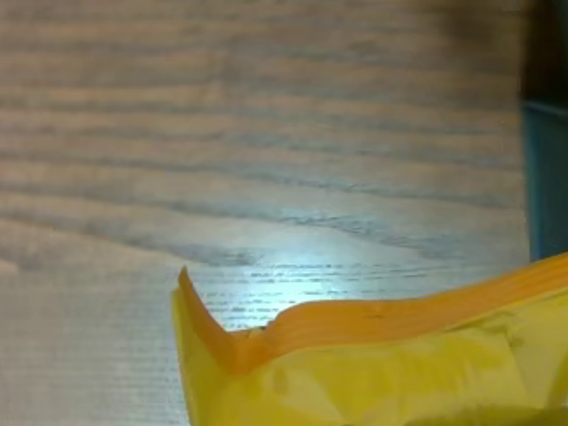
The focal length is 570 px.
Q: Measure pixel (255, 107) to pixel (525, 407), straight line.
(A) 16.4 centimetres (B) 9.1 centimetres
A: (A)
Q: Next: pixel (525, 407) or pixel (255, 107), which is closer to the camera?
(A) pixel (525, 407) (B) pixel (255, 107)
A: (A)
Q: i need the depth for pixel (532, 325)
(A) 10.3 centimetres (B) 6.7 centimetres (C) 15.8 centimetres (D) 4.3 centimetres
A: (B)
